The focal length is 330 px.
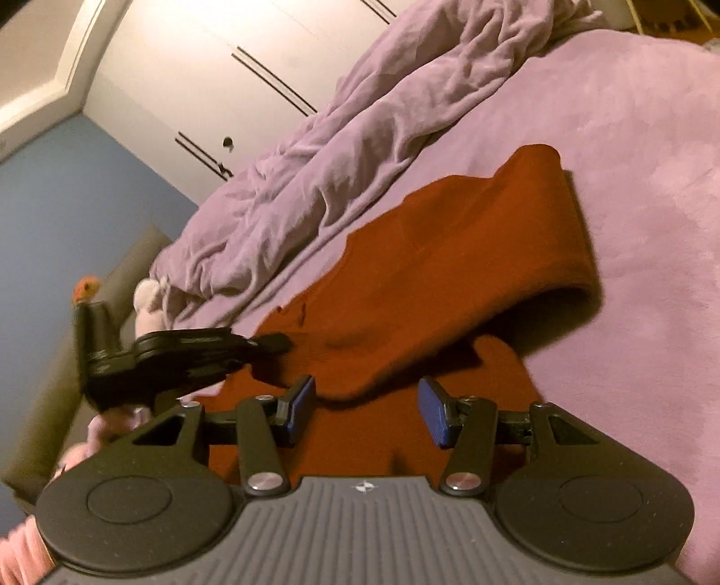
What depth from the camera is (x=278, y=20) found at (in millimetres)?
1454

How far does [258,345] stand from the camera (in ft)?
0.954

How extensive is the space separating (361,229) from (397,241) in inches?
3.80

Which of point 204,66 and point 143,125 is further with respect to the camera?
point 143,125

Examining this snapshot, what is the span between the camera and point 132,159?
200.6cm

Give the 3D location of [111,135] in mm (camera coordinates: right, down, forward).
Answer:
(-2104, -1389, 1925)

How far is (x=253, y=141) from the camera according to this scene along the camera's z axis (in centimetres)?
206.9

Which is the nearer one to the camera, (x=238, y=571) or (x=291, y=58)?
(x=238, y=571)

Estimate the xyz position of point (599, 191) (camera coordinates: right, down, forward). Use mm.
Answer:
(163, -78, 183)

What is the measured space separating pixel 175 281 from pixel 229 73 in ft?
5.642

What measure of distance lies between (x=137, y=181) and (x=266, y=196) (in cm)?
207.4

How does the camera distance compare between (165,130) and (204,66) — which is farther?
(165,130)

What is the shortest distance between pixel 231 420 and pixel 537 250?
6.16 inches

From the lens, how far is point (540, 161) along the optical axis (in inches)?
8.15

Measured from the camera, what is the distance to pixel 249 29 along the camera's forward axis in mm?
1481

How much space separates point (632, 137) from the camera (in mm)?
172

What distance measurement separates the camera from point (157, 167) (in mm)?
2182

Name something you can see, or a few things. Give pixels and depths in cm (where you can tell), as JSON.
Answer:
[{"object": "rust-orange garment", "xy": [450, 270]}, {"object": "lilac bed cover", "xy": [630, 180], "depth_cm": 16.3}, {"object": "crumpled lilac duvet", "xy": [337, 157], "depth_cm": 53.0}, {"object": "pale soft toy", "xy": [150, 301], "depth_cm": 104.5}]
